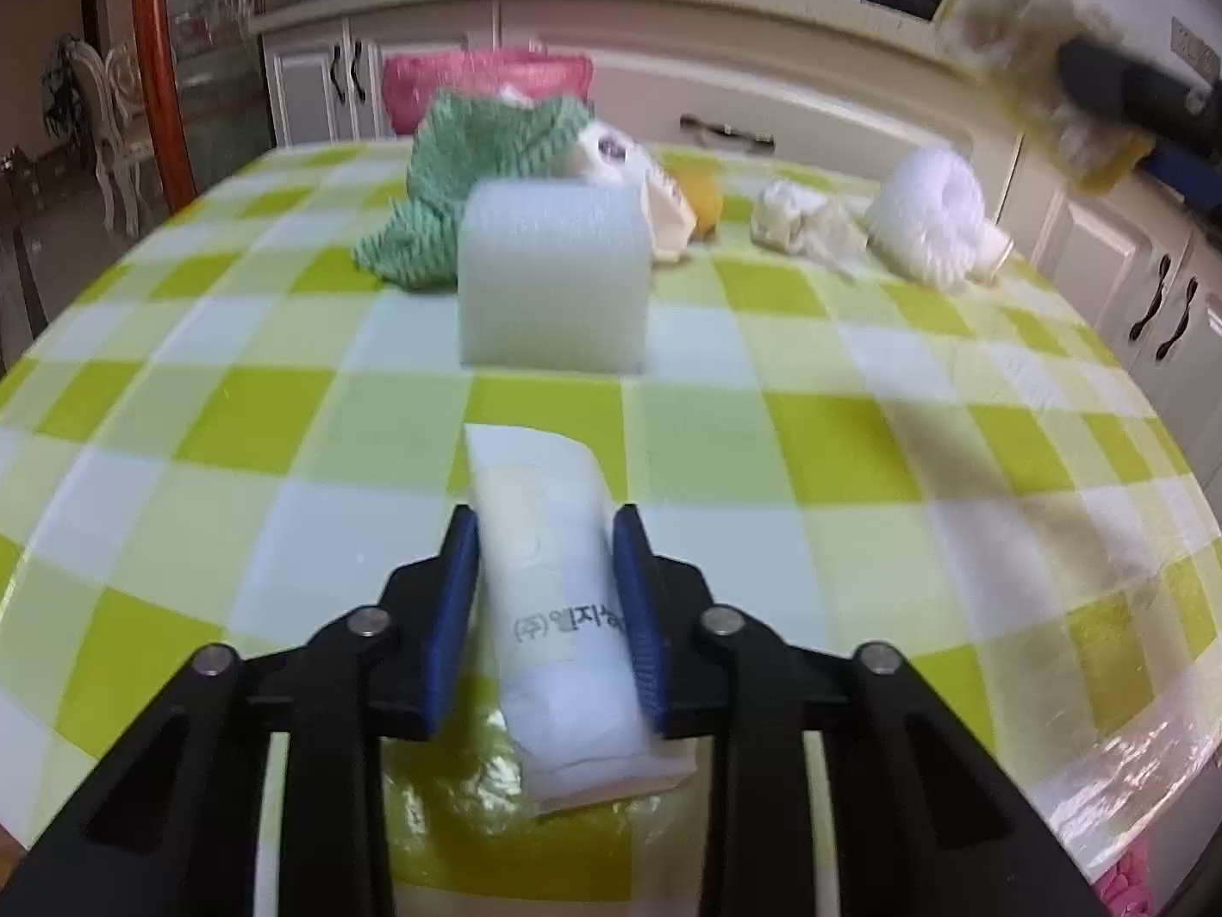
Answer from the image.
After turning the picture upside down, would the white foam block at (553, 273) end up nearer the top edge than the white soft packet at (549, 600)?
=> no
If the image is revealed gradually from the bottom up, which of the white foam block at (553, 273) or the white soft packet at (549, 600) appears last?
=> the white foam block
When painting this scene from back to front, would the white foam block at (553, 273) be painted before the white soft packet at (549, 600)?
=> yes
